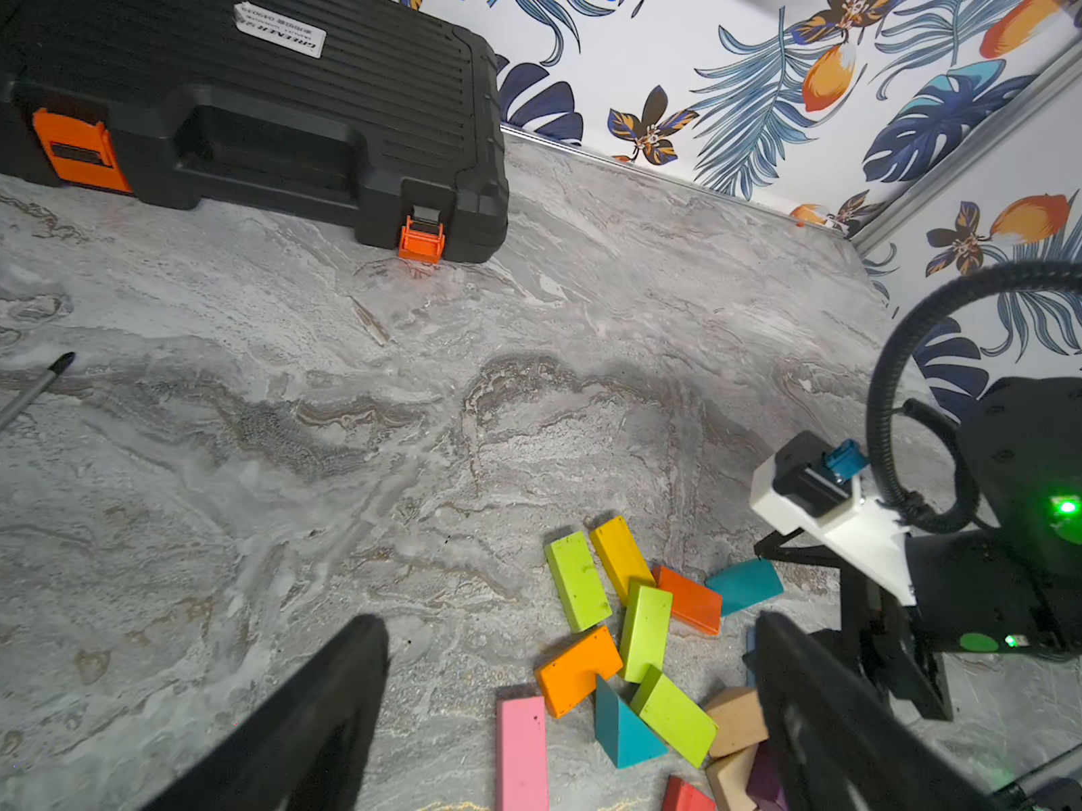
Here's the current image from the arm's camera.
**What's the orange block at x=567, y=677's width? Measure in cm.**
3.2

**Can you estimate how long the orange block at x=567, y=677 is? Measure in cm.**
5.9

**depth from camera for the yellow block at x=612, y=538
Measure in cm.**
36.8

**Distance between the lime green block at x=585, y=601 and the yellow block at x=612, y=538 please
Measure in cm.**
5.1

